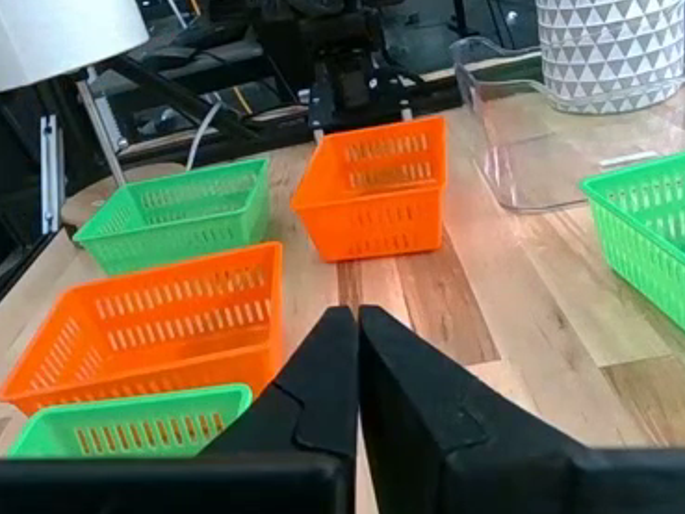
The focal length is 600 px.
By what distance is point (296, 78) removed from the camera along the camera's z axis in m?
1.090

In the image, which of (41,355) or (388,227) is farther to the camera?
(388,227)

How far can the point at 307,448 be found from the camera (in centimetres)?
6.0

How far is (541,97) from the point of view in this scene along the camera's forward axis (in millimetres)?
708

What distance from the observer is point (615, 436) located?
0.949ft

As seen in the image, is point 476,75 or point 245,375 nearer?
point 245,375

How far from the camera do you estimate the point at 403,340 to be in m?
0.090

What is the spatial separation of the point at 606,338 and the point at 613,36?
365 mm

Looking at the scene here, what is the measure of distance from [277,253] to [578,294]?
0.620ft

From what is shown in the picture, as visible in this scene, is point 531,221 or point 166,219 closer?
point 531,221

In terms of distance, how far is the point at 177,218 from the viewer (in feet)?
1.926

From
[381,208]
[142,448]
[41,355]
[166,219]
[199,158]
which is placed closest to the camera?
[142,448]

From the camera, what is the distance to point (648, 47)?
58.5 centimetres

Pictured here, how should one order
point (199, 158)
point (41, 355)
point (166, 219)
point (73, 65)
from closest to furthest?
point (41, 355)
point (73, 65)
point (166, 219)
point (199, 158)

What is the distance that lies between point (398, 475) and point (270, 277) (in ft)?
1.097

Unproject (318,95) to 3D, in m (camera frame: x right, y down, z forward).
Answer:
(-0.032, -0.208, 0.766)

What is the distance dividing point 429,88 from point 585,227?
1.283ft

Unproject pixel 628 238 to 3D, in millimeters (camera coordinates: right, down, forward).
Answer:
(160, -11, 350)

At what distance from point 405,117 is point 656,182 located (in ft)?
1.247

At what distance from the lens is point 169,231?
47.4 centimetres

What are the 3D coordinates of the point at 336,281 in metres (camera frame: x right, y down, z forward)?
(-0.005, 0.018, 0.454)

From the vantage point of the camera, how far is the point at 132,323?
41.9cm
